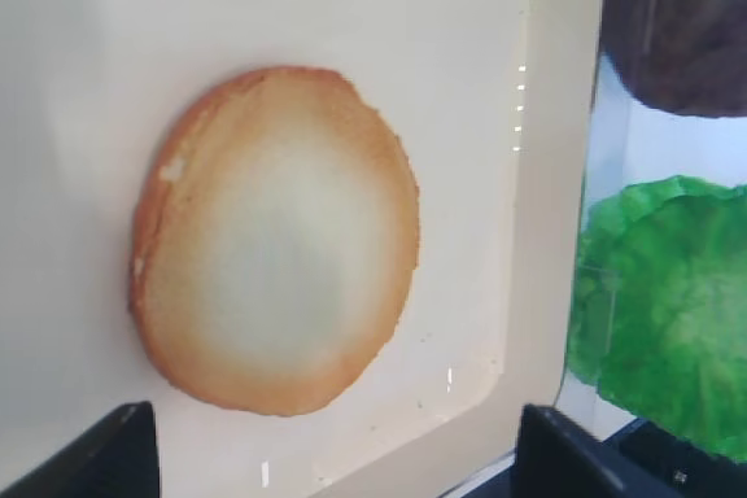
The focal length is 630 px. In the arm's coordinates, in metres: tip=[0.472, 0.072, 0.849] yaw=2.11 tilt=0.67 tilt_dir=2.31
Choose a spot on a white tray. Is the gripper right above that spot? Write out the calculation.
White tray: at (48, 106)
Going straight down, the gripper lands at: (180, 335)
Error right in the image: about -0.027 m
Error up in the image: about 0.059 m
Image right, in the arm's axes = (cos(yaw), sin(yaw)) = (cos(2.11), sin(2.11)) = (-0.513, 0.858)
Image up, in the arm's axes = (-sin(yaw), cos(yaw)) = (-0.858, -0.513)
Move = error right * image right + error up * image up = -0.027 * (-0.513, 0.858) + 0.059 * (-0.858, -0.513) = (-0.037, -0.053) m
Target = tip + move = (0.472, 0.072) + (-0.037, -0.053) = (0.435, 0.019) m
Distance to move = sqrt((-0.037)^2 + (-0.053)^2) = 0.065 m
Lined up (within 0.02 m)? 0.065 >= 0.02, so no
